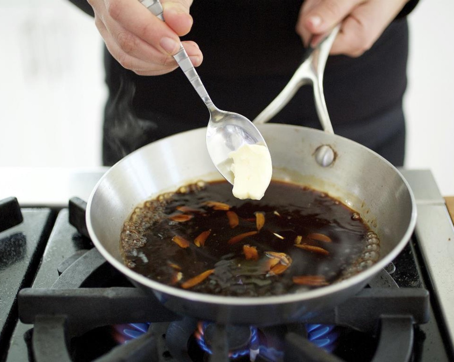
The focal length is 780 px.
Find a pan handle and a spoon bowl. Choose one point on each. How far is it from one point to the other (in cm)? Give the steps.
Pan handle: pixel (306, 78), depth ≈ 58.9 cm
Spoon bowl: pixel (229, 137), depth ≈ 59.1 cm
Gap in the image plane ≈ 7.3 cm
Depth gap = 59.1 - 58.9 = 0.2 cm
Straight-line distance = √(gap in the image plane² + depth gap²) = √(7.3² + 0.2²) = 7.3 cm
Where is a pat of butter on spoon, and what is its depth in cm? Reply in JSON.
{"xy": [251, 171], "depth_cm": 55.5}
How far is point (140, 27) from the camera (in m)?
0.52
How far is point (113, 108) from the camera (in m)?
0.72
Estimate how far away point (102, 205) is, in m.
0.54
